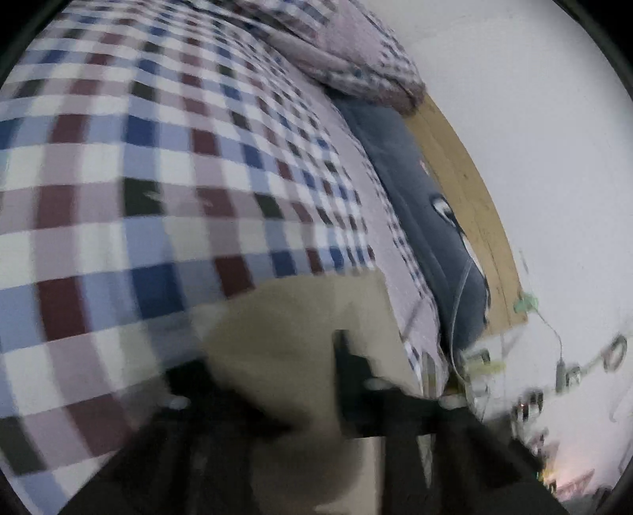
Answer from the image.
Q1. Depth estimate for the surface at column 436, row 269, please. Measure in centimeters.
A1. approx. 64.9 cm

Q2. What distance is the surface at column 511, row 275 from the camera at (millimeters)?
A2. approx. 772 mm

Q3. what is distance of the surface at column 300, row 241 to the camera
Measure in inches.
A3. approx. 8.6 in

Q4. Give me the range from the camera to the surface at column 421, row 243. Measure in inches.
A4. approx. 26.3 in

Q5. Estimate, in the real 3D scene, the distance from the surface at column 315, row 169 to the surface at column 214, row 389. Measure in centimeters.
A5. approx. 30.2 cm

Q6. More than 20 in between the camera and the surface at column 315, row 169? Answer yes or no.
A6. no

